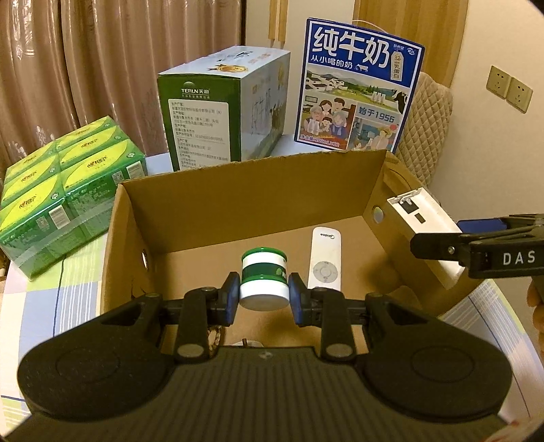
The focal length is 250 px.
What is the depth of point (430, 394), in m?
0.04
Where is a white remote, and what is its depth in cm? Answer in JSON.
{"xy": [325, 260], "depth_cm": 31.6}
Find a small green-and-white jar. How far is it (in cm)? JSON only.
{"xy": [263, 281], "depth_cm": 13.7}
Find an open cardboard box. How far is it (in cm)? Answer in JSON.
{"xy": [238, 190], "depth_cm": 28.3}
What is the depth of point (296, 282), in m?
0.13
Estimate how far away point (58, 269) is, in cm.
28.4
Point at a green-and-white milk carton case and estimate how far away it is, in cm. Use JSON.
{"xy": [224, 105], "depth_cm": 29.1}
